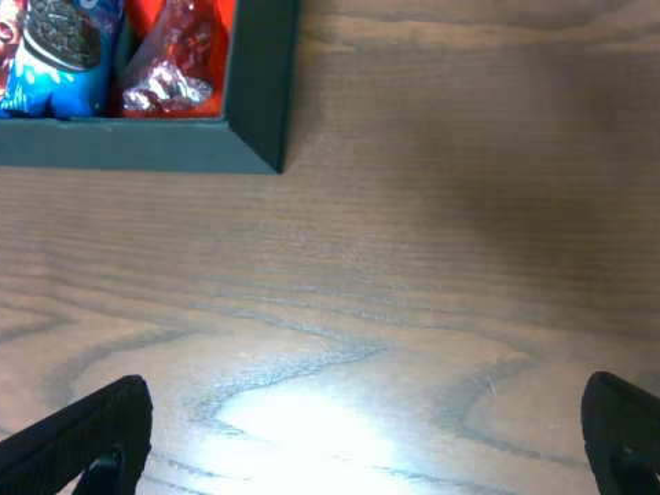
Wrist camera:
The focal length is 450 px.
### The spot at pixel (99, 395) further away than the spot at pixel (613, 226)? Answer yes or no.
no

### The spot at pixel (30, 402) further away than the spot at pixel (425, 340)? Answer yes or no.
yes

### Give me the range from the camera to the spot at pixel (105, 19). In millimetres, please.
approximately 247 mm

